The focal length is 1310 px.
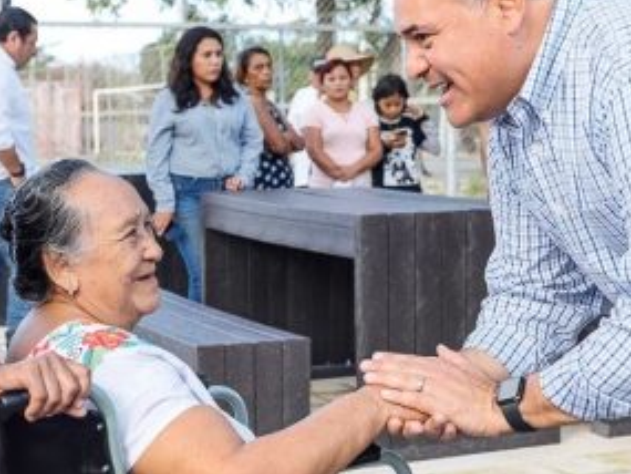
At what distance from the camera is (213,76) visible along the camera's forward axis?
7.00 meters

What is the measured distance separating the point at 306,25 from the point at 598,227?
27.6 feet

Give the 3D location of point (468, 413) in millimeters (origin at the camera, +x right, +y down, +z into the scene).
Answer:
(262, 304, 2280)

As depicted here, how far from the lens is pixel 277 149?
7807 millimetres

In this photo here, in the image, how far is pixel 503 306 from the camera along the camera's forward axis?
263 cm

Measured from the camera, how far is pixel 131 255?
7.71 feet

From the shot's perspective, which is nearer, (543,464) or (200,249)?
(543,464)

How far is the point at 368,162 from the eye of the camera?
26.2ft

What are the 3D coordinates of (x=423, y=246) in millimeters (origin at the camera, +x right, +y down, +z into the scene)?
(437, 41, 5360)

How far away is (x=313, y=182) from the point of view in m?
8.08

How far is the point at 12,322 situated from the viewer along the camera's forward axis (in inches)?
264

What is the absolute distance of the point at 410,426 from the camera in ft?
7.56

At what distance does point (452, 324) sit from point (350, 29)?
5.47 metres

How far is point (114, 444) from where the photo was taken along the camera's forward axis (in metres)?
1.95

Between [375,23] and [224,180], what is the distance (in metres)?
4.40

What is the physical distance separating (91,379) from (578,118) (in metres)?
0.87

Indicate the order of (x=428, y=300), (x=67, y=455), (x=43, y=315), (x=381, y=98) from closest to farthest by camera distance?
(x=67, y=455) → (x=43, y=315) → (x=428, y=300) → (x=381, y=98)

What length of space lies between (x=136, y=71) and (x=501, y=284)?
7.94 m

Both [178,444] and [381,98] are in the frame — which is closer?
[178,444]

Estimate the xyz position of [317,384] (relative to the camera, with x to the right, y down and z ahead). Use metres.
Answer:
(0.01, 0.78, 6.92)

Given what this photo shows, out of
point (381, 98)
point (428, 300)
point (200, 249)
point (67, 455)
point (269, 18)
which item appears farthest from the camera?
point (269, 18)

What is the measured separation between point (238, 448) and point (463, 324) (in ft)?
11.5

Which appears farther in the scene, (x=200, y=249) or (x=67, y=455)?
(x=200, y=249)
